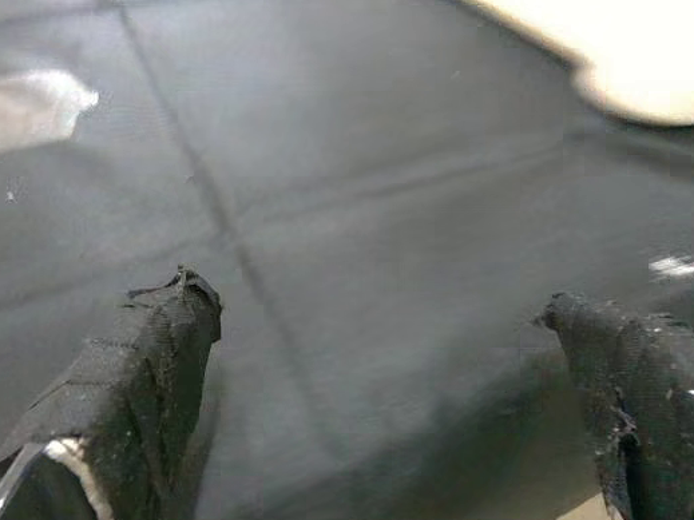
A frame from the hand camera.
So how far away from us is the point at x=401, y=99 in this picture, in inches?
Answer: 8.8 in
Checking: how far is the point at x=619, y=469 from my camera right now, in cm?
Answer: 8.1 cm
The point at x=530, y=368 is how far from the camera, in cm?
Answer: 13.4 cm
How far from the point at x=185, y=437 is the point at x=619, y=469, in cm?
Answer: 6.7 cm
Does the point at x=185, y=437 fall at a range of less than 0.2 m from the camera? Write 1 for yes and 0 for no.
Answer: 1
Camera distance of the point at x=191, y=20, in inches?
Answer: 10.8 in
